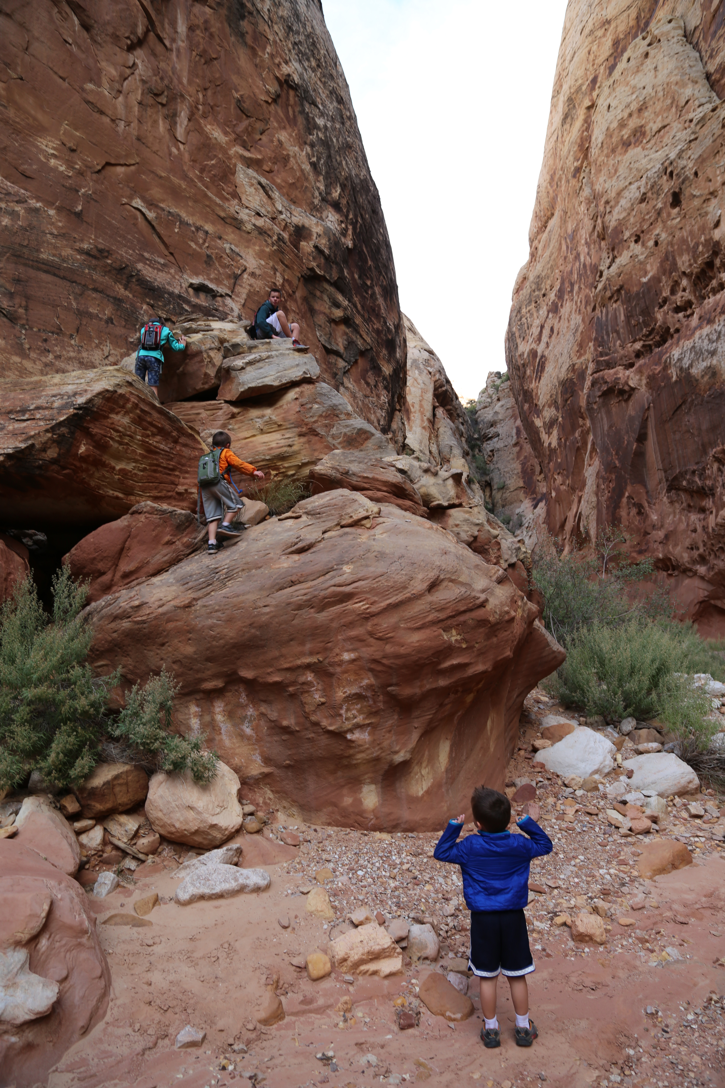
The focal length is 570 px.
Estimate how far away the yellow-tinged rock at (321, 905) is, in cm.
386.7
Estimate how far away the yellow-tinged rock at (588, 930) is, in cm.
379.7
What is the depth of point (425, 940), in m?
3.584
